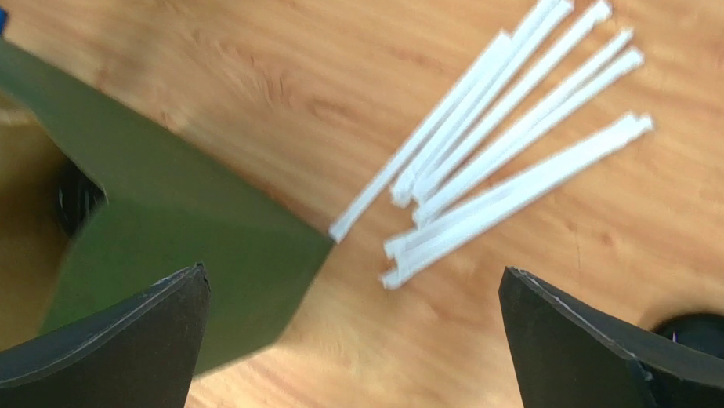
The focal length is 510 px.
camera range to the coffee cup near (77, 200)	40.2 cm
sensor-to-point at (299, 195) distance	47.2 cm
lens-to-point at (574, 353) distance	9.9 cm
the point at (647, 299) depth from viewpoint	40.1 cm
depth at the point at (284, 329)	44.7 cm
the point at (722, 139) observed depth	41.5 cm
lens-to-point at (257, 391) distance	44.2 cm
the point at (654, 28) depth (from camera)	44.2 cm
